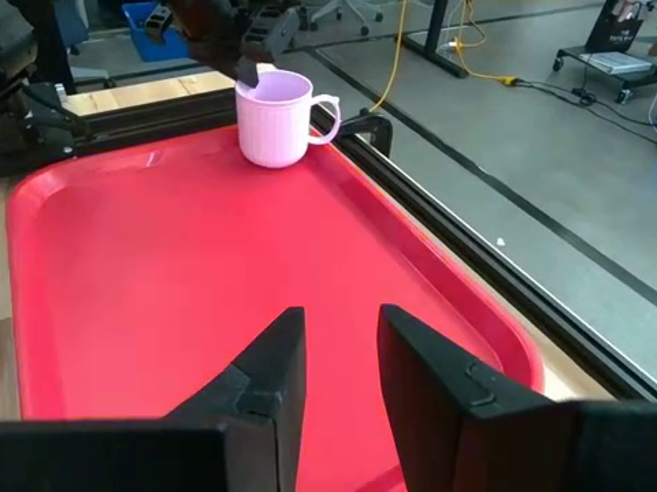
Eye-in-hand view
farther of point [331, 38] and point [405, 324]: point [331, 38]
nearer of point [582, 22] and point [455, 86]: point [455, 86]
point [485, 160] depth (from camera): 221 cm
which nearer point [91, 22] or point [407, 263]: point [407, 263]
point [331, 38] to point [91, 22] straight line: 162 cm
